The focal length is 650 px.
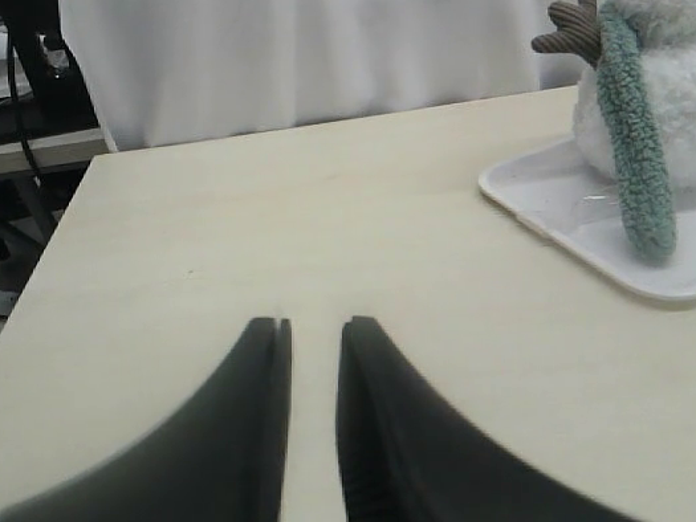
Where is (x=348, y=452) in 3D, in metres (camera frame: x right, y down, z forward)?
(0.000, 0.030, 0.107)

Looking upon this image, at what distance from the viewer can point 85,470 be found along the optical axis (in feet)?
1.17

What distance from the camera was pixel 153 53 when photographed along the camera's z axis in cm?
64.5

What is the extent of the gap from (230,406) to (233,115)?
25.18 inches

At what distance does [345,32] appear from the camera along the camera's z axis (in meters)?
0.65

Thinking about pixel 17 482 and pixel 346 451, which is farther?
pixel 17 482

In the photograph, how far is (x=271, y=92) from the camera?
2.215ft

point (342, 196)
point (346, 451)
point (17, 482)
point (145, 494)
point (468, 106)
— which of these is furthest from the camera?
point (468, 106)

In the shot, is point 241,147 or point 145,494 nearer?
point 145,494

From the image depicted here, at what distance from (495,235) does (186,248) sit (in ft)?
0.80

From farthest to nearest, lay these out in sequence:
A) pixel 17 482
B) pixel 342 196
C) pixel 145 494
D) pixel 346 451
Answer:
1. pixel 342 196
2. pixel 17 482
3. pixel 346 451
4. pixel 145 494

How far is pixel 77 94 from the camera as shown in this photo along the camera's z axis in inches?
30.46

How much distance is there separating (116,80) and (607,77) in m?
0.47

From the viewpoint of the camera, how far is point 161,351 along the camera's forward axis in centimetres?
42.9

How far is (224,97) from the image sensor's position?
67.7cm

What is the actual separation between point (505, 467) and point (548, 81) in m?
0.70

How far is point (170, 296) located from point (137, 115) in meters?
0.29

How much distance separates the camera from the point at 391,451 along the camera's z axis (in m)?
0.07

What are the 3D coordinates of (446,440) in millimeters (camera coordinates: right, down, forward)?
(11, 21, 78)

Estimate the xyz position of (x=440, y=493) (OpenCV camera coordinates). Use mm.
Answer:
(9, 22, 65)

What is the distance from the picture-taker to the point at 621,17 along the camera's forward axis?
0.47 meters

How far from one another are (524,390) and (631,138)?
200 millimetres
